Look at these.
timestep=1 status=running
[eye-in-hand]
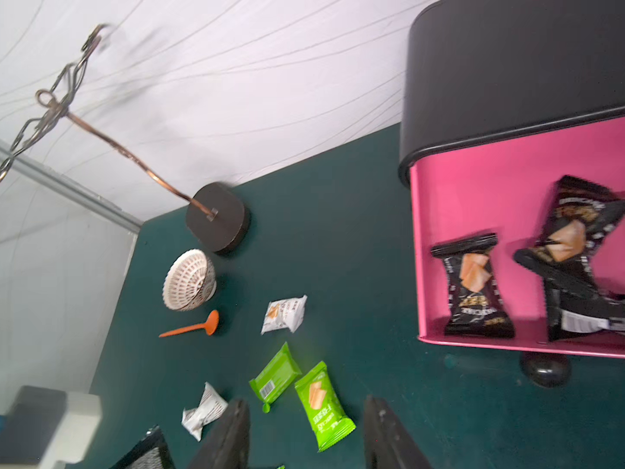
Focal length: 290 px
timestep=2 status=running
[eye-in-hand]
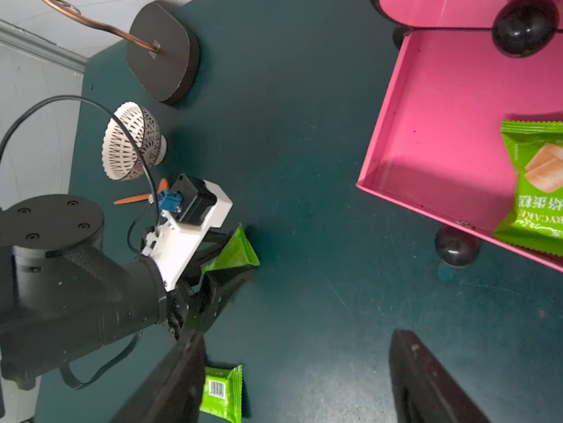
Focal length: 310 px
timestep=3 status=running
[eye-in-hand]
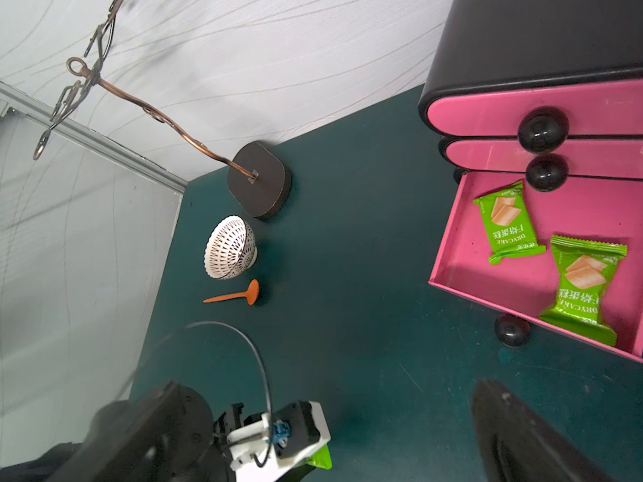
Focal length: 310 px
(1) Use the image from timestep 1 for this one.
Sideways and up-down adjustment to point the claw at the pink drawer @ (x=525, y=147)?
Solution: 19.5 centimeters right, 5.2 centimeters up.
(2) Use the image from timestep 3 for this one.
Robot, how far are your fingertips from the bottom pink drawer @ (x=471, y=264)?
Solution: 31.2 centimeters.
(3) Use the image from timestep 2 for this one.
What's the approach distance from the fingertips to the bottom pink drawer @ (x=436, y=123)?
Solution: 20.0 centimeters.
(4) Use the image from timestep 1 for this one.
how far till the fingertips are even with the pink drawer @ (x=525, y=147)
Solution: 20.1 centimeters.
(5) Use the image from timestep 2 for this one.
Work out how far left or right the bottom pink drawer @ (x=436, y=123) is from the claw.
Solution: 12.7 centimeters right.
